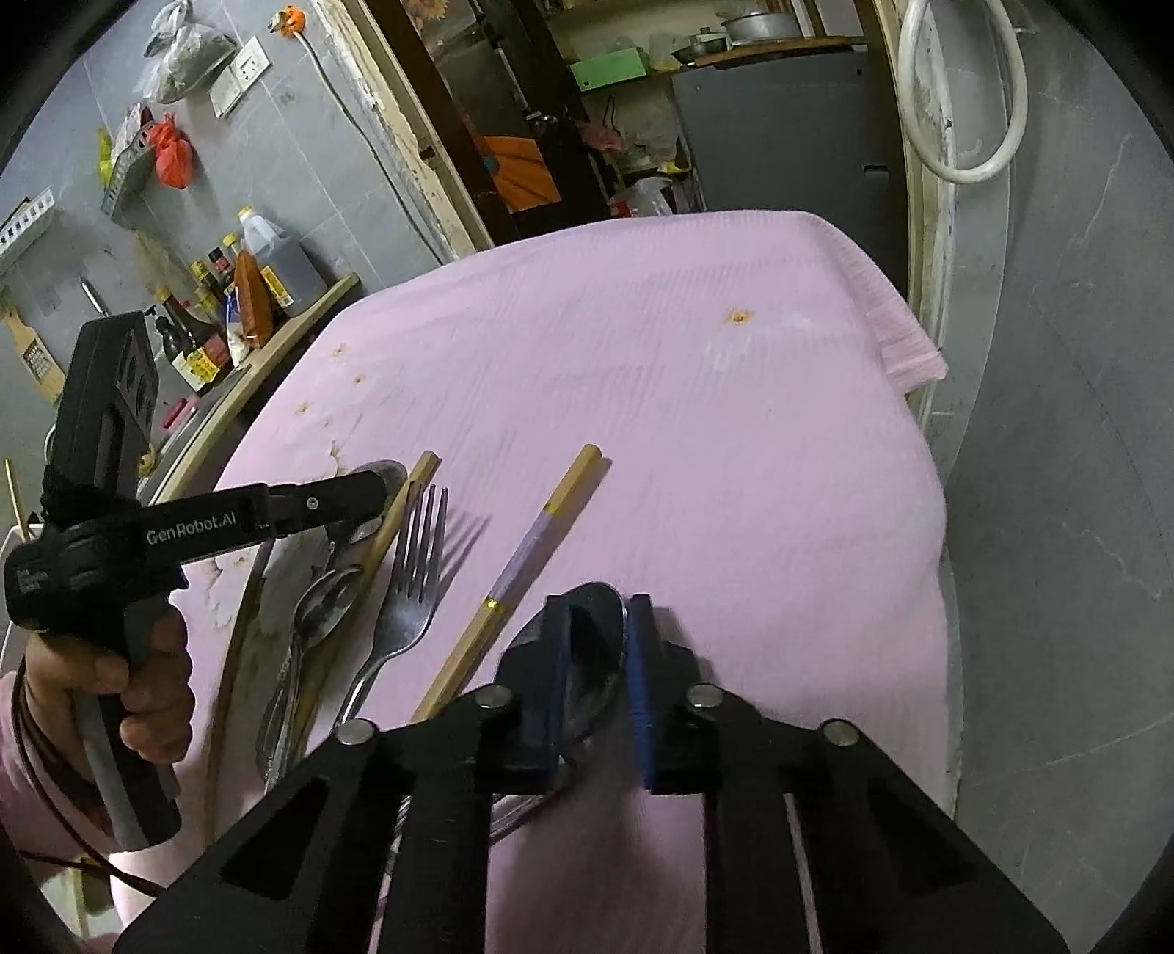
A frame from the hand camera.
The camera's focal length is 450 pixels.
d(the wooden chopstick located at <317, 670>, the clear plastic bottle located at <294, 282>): 30.3 inches
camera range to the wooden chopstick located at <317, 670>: 5.9 inches
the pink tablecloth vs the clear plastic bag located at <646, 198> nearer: the pink tablecloth
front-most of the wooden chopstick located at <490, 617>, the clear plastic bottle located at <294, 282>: the wooden chopstick
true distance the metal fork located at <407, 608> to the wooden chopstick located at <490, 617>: 1.6 inches
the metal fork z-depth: 6.2 inches
